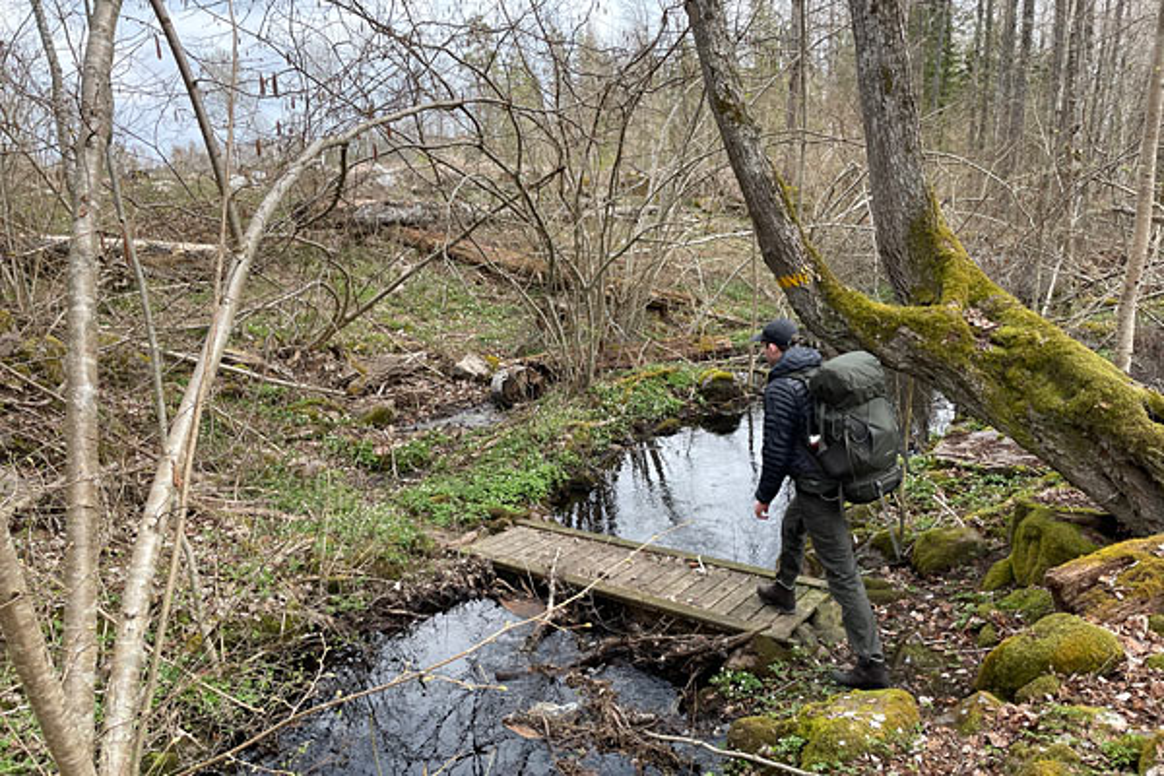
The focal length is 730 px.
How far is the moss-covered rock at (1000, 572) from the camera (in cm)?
544.9
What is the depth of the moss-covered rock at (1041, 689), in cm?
357.8
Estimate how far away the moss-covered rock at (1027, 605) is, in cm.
492.2
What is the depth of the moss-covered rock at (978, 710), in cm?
357.7
